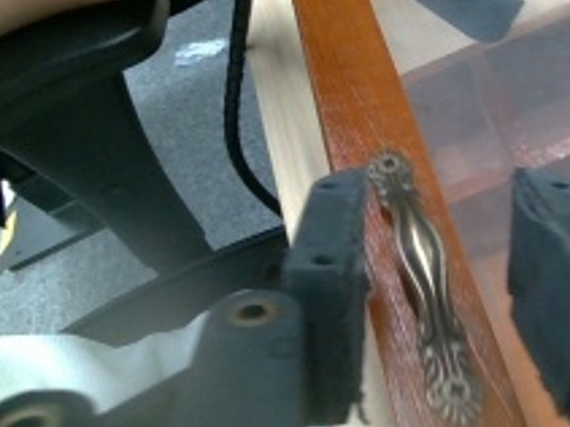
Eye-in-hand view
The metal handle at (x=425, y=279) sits 4.1 in from the camera.
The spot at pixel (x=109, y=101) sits 16.3 in from the camera.
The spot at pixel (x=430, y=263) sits 4.1 in from the camera.
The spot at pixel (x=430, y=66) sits 6.8 in from the camera.
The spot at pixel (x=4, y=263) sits 59.7 in from the camera.
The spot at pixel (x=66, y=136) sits 16.8 in from the camera.
